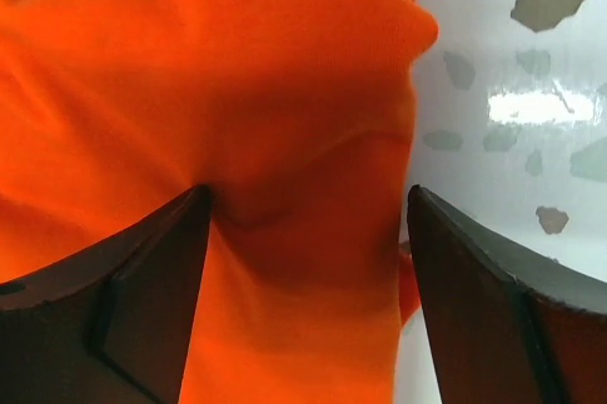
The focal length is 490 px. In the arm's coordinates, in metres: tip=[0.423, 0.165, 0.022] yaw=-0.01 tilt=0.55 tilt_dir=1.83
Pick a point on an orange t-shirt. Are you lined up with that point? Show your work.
Orange t-shirt: at (222, 38)
Spot straight below the gripper: (307, 199)
Gap right in the picture ~ -0.018 m
Gap up in the picture ~ 0.051 m
Picture right, in the arm's axes = (cos(yaw), sin(yaw)) = (cos(-0.01), sin(-0.01)) = (1.000, -0.010)
Picture up, in the arm's axes = (-sin(yaw), cos(yaw)) = (0.010, 1.000)
Move = gap right * picture right + gap up * picture up = -0.018 * (1.000, -0.010) + 0.051 * (0.010, 1.000) = (-0.017, 0.051) m
Target = tip + move = (0.423, 0.165) + (-0.017, 0.051) = (0.406, 0.216) m
Length of the move = sqrt((-0.017)**2 + 0.051**2) = 0.054 m
Lined up (within 0.02 m)? 0.054 >= 0.02, so no
